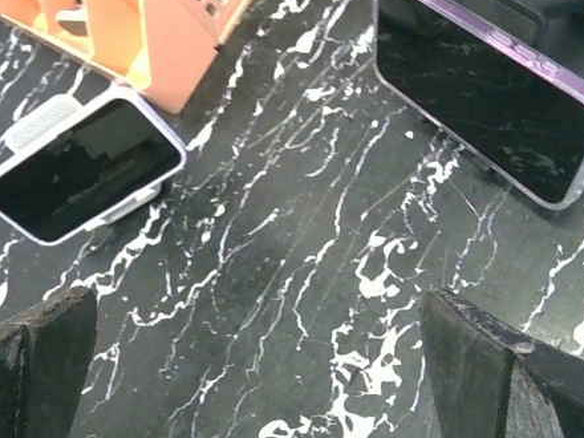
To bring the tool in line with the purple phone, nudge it right.
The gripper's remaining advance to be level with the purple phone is fourteen centimetres.
